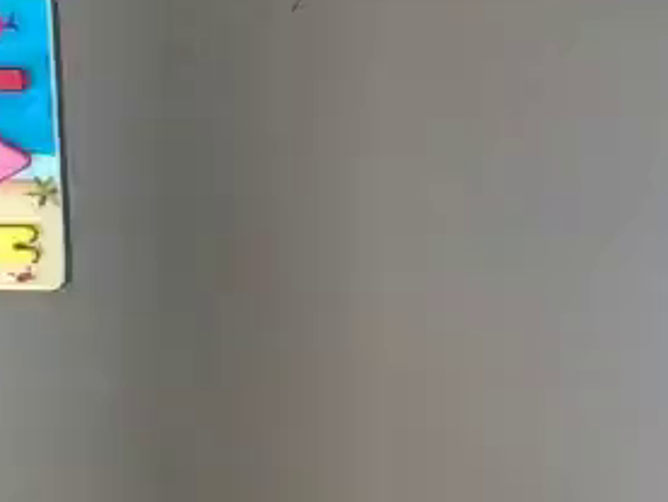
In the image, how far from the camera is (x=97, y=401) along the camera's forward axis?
23.16 inches

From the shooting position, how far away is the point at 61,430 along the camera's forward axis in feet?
1.948

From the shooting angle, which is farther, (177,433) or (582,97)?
(177,433)

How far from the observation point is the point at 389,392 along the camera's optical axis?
576 mm

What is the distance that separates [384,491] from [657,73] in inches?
11.92

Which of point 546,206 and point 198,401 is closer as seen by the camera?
point 546,206

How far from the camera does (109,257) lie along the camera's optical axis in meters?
0.569

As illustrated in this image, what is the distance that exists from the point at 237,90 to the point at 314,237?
0.318ft

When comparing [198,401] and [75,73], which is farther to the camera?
[198,401]

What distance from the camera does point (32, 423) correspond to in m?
0.594

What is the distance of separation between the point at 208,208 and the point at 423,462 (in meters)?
0.205

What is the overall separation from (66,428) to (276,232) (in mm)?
182

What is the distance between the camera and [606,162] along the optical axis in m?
0.538

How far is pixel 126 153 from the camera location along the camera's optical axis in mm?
556

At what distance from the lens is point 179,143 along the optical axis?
0.553 m

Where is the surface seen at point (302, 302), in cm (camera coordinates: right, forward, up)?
(-1.8, 56.8, -3.1)

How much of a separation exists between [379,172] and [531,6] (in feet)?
0.423

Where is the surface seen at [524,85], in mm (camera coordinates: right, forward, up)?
(110, 533, 95)

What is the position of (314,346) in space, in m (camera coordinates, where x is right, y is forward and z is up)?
(-0.011, 0.573, -0.058)

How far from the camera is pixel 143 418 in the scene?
1.931ft

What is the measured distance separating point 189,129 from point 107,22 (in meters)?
0.075
